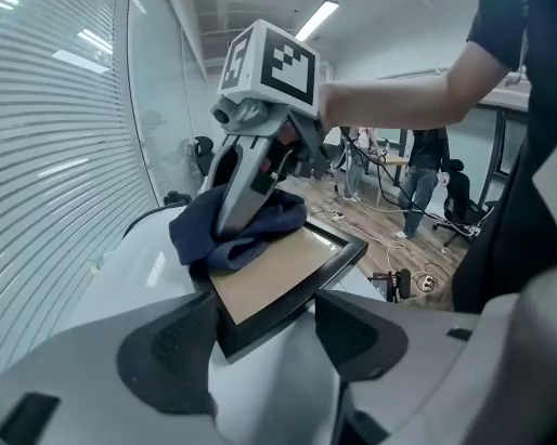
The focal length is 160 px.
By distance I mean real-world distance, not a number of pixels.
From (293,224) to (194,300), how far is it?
0.442 ft

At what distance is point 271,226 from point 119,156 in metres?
0.605

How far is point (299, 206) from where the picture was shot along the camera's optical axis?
7.70 inches

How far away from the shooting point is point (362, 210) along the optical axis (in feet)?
7.222

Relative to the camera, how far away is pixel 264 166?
127 mm

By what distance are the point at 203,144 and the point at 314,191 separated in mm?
1971

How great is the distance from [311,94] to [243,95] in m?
0.056

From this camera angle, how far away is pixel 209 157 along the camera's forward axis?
142.3 centimetres

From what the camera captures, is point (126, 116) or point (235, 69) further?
point (126, 116)

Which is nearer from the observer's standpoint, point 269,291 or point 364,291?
point 269,291

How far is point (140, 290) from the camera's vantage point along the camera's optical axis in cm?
12.5

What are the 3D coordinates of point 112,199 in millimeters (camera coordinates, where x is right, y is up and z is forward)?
(-493, 58, 342)

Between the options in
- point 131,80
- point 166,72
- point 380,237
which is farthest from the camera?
point 380,237

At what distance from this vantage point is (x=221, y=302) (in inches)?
4.10

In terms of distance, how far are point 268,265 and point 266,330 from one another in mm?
48

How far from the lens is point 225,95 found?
116 millimetres

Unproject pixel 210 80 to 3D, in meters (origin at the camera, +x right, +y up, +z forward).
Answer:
(-1.307, 2.843, 2.394)

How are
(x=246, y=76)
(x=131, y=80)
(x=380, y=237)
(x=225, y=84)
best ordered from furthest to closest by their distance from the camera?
(x=380, y=237)
(x=131, y=80)
(x=225, y=84)
(x=246, y=76)

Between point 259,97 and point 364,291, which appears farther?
point 364,291

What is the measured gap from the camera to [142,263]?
156 mm

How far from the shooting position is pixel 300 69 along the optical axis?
98 millimetres

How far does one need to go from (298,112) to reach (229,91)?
0.061 m

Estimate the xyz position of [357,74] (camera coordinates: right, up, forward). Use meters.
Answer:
(1.539, 2.689, 2.197)
